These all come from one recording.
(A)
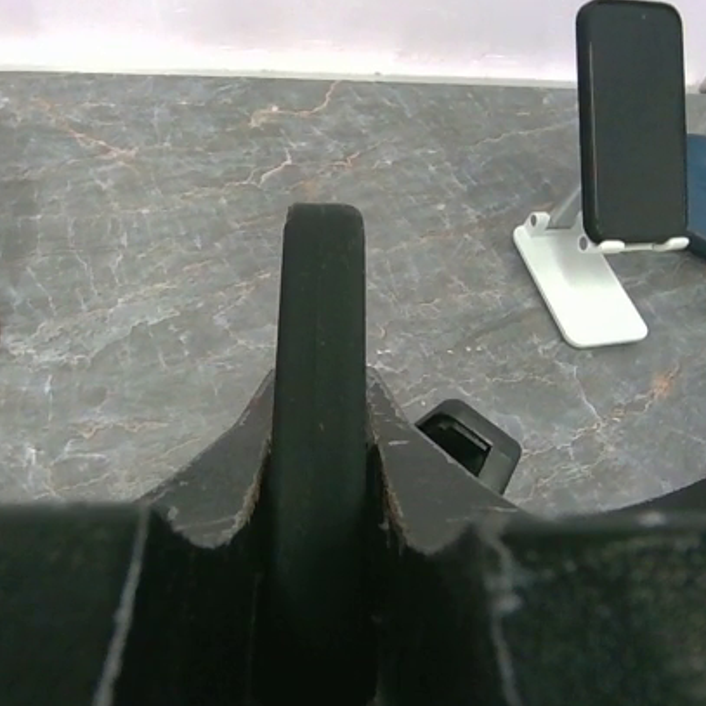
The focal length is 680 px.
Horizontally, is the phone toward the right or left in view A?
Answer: right
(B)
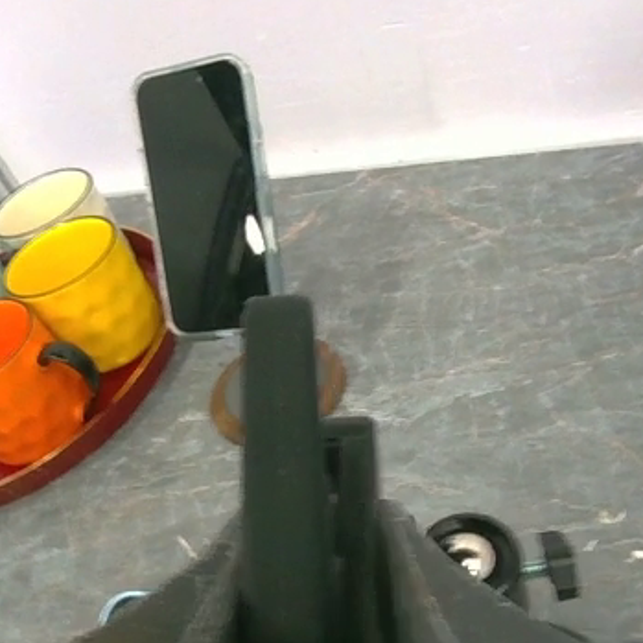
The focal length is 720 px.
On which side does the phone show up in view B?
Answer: left
